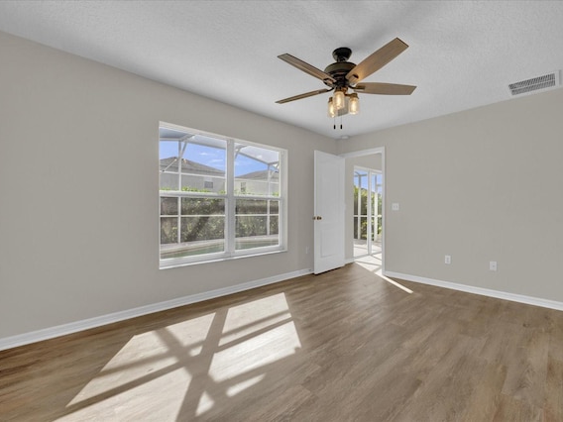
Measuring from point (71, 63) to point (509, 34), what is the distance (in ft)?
12.9

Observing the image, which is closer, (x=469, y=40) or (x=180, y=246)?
(x=469, y=40)

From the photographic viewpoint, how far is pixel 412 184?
438 cm

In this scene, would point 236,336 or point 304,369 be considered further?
point 236,336

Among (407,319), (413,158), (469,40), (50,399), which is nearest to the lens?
(50,399)

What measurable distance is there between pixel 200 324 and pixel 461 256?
3.66 m

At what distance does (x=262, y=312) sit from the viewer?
10.1 ft

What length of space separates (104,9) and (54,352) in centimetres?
275

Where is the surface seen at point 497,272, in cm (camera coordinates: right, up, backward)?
(293, -84, -351)

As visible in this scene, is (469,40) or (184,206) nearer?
(469,40)

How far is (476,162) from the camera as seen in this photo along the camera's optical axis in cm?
370

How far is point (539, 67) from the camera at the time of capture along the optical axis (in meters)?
2.62

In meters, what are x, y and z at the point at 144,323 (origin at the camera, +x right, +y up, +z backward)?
(-1.41, -1.16, -2.85)

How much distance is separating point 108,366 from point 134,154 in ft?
6.74

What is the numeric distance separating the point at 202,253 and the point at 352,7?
3.12 m

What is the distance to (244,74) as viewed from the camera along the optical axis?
2.95 meters

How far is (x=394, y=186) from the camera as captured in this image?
4598mm

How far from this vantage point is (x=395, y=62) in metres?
2.61

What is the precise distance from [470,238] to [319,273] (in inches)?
95.8

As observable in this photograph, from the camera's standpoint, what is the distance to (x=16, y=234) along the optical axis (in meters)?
2.44

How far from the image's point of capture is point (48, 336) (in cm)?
256

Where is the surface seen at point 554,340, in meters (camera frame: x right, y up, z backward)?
(2.49, -1.18, -2.33)

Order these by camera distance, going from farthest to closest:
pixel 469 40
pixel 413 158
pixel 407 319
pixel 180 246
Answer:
pixel 413 158, pixel 180 246, pixel 407 319, pixel 469 40
